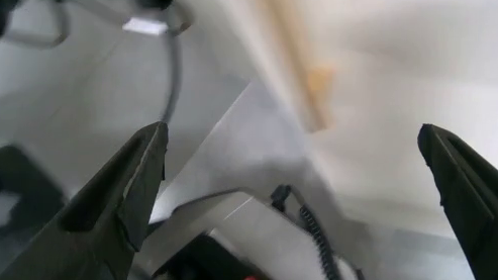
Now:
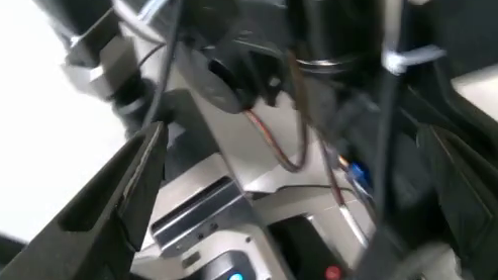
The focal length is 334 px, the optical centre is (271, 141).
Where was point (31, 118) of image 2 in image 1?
out of view
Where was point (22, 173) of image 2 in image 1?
out of view
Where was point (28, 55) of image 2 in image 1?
out of view
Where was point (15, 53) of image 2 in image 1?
out of view
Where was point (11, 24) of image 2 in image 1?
out of view
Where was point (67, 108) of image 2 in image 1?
out of view
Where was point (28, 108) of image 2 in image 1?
out of view
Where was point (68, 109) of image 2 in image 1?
out of view
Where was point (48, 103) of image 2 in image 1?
out of view
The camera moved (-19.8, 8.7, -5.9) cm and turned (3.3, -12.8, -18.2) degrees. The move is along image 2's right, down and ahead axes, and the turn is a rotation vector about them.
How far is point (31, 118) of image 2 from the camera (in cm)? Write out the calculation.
Same point in image 1: out of view, so can't triangulate
Depth ≈ 65.6 cm
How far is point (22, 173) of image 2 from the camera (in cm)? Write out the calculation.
Same point in image 1: out of view, so can't triangulate
Depth ≈ 72.0 cm
